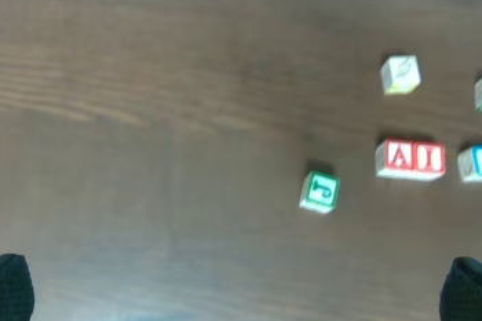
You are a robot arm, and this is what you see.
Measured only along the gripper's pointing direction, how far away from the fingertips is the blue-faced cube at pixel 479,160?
Approx. 12.3in.

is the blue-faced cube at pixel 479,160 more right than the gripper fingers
Yes.

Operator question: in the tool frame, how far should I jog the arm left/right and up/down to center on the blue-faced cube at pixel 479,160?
Right by 9.7in and down by 6.3in.

